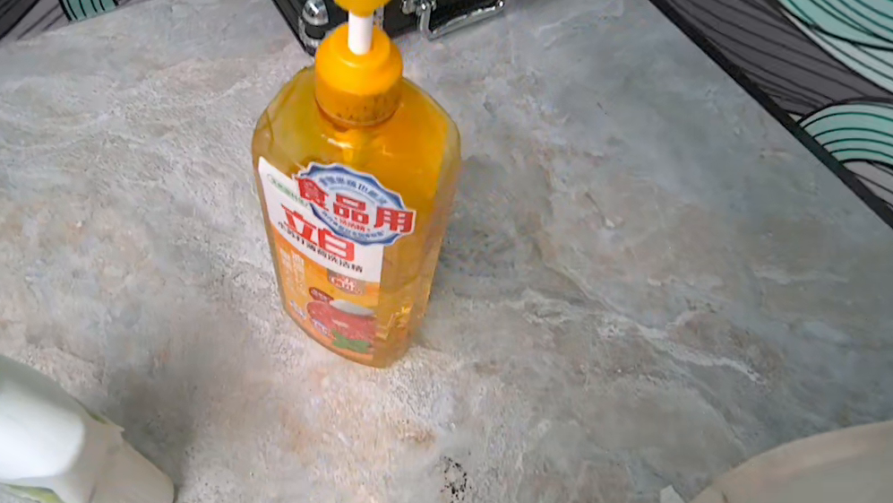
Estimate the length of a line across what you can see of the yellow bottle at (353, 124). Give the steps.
True size ≈ 8.4 cm
Edge pixels: (270, 104), (459, 150)
Size in the image = √((459 - 270)² + (150 - 104)²) = 195 px
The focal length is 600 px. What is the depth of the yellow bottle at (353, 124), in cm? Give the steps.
Distance = focal length · true size / size in the image = 600 · 8.4 / 195 = 25.8 cm
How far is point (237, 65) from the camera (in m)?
0.527
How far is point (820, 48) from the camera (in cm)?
53.9
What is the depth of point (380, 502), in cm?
36.0
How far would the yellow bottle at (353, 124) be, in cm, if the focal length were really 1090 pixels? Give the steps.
Distance = focal length · true size / size in the image = 1090 · 8.4 / 195 = 47.0 cm
